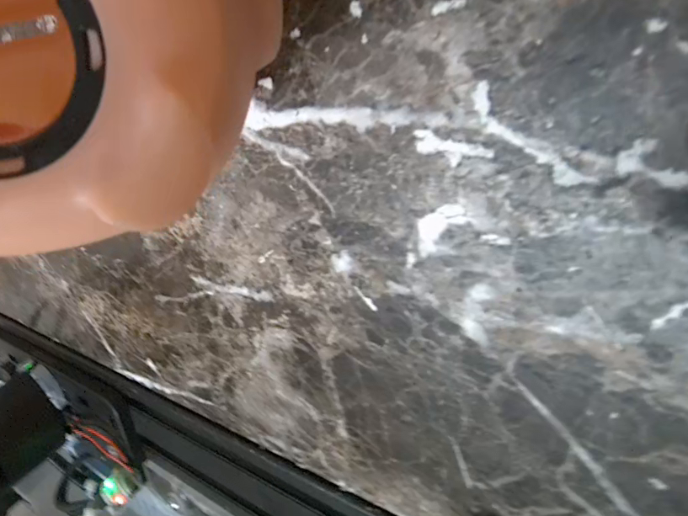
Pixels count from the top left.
- Along the viewing direction, how far away is pixel (135,316) in cm?
- 29.2 cm
- Are the camera and pixel (308,124) separated by more than 10 cm?
- yes
- What's the depth to pixel (361,364) in cm?
- 20.9 cm
- So how far away from us is pixel (274,228) in this picture in cm?
- 20.2 cm
- How far back from the lens is pixel (346,511) in cm?
- 25.1 cm
